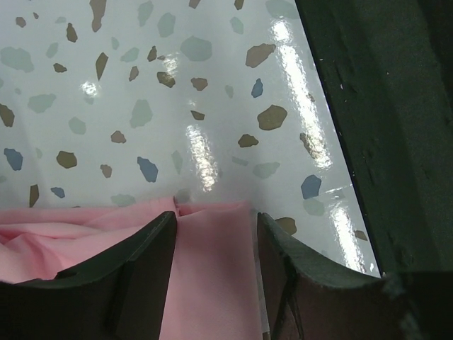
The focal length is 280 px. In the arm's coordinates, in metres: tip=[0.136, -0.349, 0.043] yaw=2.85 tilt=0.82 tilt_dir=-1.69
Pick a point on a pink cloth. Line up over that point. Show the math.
Pink cloth: pixel (211, 304)
Where the gripper would land: (222, 211)
Gap right in the image ≈ -0.007 m
Gap up in the image ≈ -0.058 m
Image right, in the arm's axes = (cos(yaw), sin(yaw)) = (cos(2.85), sin(2.85)) = (-0.958, 0.287)
Image up, in the arm's axes = (-sin(yaw), cos(yaw)) = (-0.287, -0.958)
Move = gap right × image right + gap up × image up = -0.007 × (-0.958, 0.287) + (-0.058) × (-0.287, -0.958) = (0.023, 0.054) m
Goal = tip + move = (0.136, -0.349) + (0.023, 0.054) = (0.159, -0.295) m
Distance to move = √(0.023² + 0.054²) = 0.059 m
Lined up before moving (within 0.02 m)? 0.059 ≥ 0.02, so no
